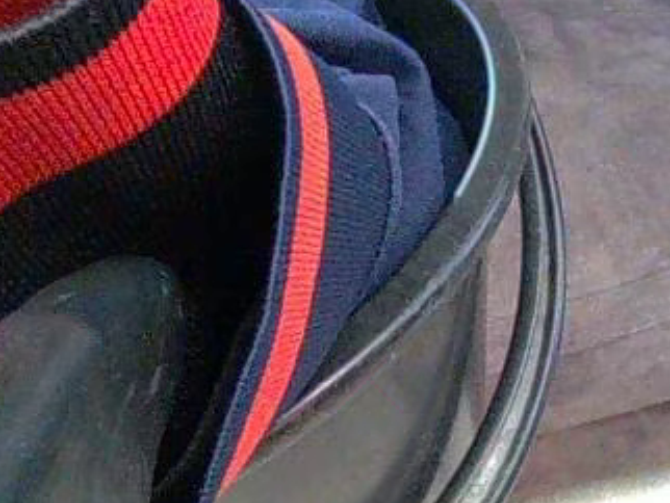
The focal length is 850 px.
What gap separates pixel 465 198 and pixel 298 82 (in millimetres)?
91

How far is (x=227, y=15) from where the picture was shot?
0.090 m

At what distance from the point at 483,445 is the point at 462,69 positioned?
11.1 centimetres

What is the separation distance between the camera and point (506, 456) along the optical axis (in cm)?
21.4

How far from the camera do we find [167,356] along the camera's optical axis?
83mm

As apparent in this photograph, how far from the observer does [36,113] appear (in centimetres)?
7.9

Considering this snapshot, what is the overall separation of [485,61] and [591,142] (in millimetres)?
489

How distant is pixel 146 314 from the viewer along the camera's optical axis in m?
0.080

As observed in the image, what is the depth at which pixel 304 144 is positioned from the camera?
0.100 m

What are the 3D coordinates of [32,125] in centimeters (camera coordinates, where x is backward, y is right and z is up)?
(-8.0, -2.8, 1.2)

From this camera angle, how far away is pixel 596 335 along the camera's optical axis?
0.639 meters

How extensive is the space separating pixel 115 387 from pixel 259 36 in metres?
0.042

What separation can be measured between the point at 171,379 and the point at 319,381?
0.049m

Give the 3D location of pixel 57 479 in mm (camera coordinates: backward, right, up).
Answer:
(-61, -20, -17)

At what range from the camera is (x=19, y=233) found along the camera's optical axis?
0.087 meters

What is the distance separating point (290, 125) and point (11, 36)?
0.107 feet

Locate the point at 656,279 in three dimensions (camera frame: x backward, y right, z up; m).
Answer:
(-0.627, 0.240, -0.022)

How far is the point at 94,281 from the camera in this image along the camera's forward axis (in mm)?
80
